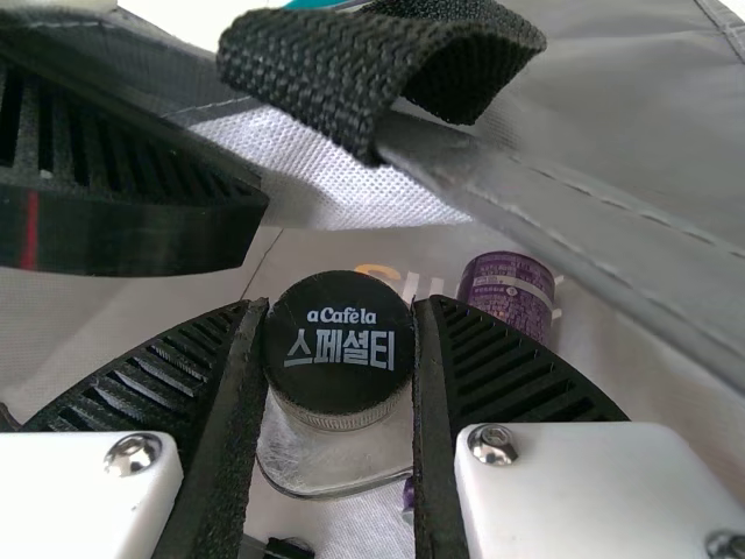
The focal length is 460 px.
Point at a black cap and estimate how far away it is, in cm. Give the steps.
Location: (340, 328)
Edges: (339, 271), (339, 429)
Apparent span = 429 - 271 = 158 px
Real span ≈ 3.8 cm
Distance = focal length × real span / apparent span = 460 × 3.8 / 158 = 11.1 cm
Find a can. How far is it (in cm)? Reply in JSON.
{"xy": [526, 290], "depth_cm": 24.1}
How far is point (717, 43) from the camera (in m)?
0.357
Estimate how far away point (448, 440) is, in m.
0.072
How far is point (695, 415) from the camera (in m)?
0.245
